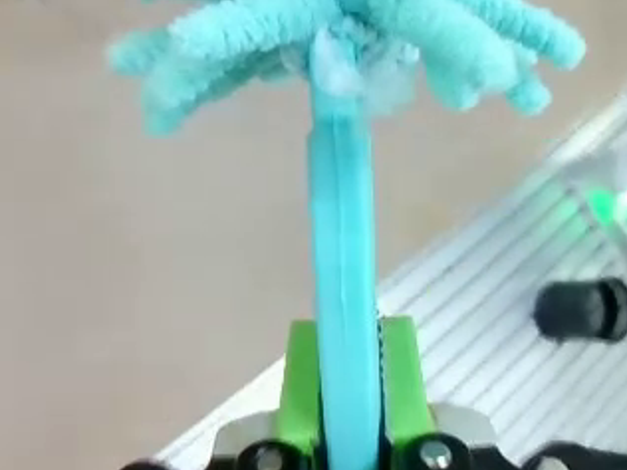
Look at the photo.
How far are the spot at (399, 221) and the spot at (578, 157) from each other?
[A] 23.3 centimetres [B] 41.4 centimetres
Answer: [B] 41.4 centimetres
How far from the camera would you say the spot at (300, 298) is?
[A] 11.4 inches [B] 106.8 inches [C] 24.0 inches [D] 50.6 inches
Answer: [C] 24.0 inches
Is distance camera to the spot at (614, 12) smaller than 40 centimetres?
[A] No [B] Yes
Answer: [A] No
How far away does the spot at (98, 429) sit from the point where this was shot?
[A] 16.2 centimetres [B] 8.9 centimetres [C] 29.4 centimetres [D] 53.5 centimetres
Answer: [D] 53.5 centimetres
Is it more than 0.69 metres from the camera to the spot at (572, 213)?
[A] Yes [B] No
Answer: [A] Yes
